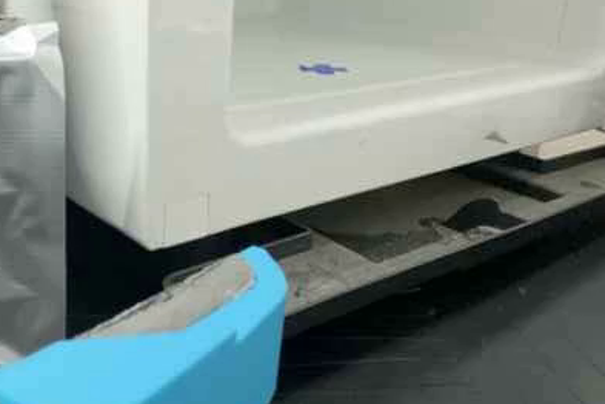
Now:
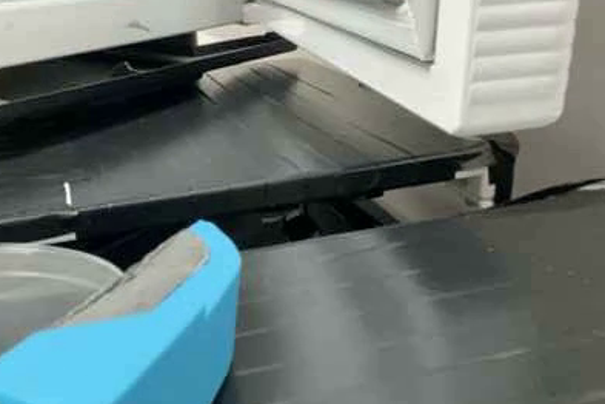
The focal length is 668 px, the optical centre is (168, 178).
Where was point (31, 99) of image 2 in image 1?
[408, 270]
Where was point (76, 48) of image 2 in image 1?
[425, 170]
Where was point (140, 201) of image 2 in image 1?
out of view
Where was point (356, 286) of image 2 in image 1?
out of view
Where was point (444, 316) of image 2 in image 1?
out of view
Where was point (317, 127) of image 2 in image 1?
out of view
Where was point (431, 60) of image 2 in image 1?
out of view
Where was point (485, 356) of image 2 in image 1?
out of view
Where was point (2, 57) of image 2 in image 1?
[345, 186]
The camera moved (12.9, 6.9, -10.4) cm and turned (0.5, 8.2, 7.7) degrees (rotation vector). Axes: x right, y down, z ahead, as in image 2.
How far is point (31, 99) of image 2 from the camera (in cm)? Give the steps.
Same point in image 1: (408, 270)
Lens distortion: small
Without the rotation = (408, 270) rotated by (-0.5, -8.2, -7.7) degrees = (315, 247)
Shift in x = 315 - 31 = 284 px
Pixels from centre = 315 - 168 = 147 px
Depth = (focal length × move right - pixels from centre × move ahead) / shift = (668 × 12.9 - 147 × (-10.4)) / 284 = (8617.2 - (-1528.8)) / 284 = 10146 / 284 = 35.7 cm
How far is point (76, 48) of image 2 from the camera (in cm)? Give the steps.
Same point in image 1: (425, 170)
Lens distortion: small
Without the rotation = (425, 170) rotated by (-0.5, -8.2, -7.7) degrees = (318, 149)
Shift in x = 318 - 76 = 242 px
Pixels from centre = 318 - 168 = 150 px
Depth = (focal length × move right - pixels from centre × move ahead) / shift = (668 × 12.9 - 150 × (-10.4)) / 242 = (8617.2 - (-1560)) / 242 = 10177.2 / 242 = 42.1 cm
